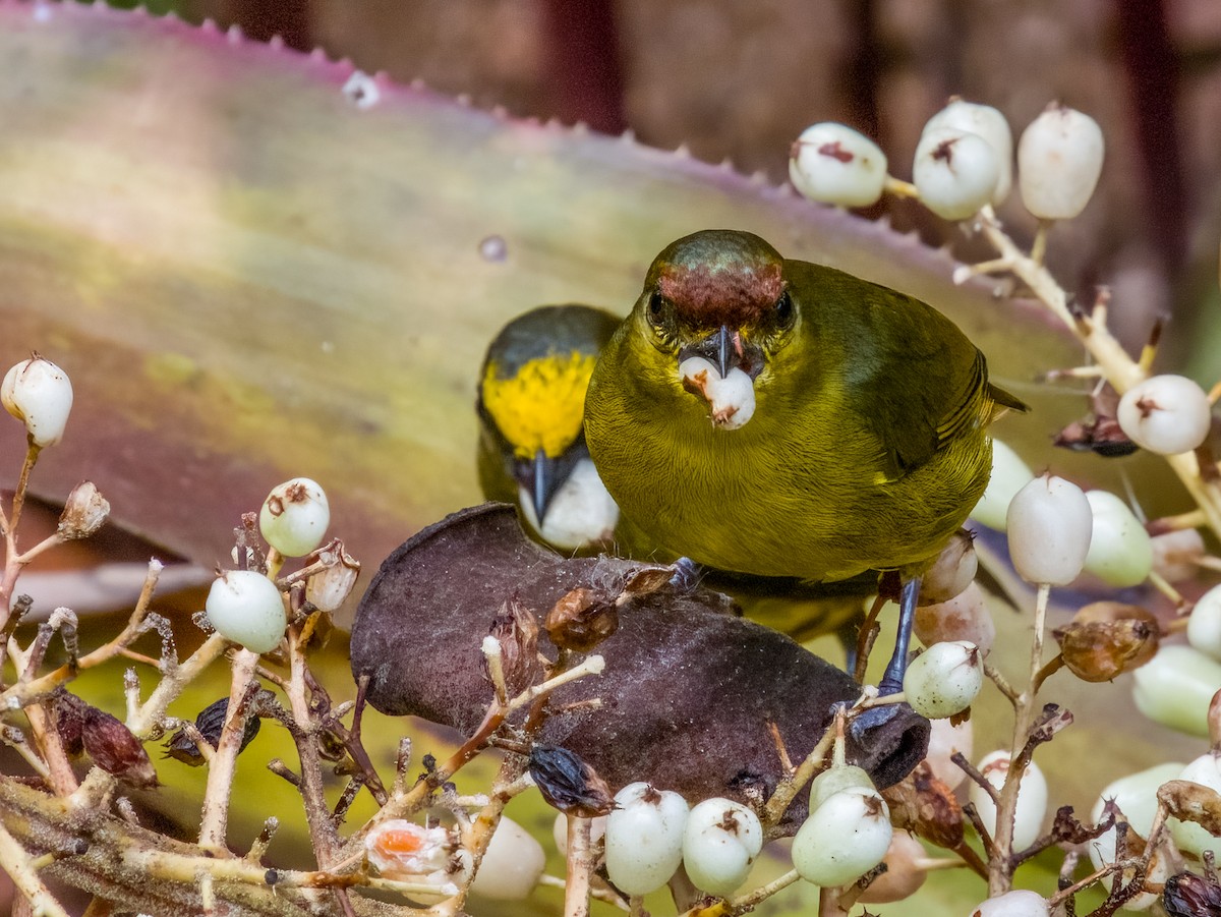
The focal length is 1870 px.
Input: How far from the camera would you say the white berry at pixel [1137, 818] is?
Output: Depth: 0.200m.
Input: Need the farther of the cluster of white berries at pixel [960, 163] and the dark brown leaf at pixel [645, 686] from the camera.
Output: The cluster of white berries is more distant.
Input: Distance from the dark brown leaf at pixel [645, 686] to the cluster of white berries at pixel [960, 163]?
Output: Straight line: 0.075m.
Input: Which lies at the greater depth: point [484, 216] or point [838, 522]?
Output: That's point [484, 216].
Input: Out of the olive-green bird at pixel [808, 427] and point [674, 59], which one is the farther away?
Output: Point [674, 59], by depth.
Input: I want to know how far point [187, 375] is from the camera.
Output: 0.239m or so.
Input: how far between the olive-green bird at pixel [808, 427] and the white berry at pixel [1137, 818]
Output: Around 0.055m, point to point.
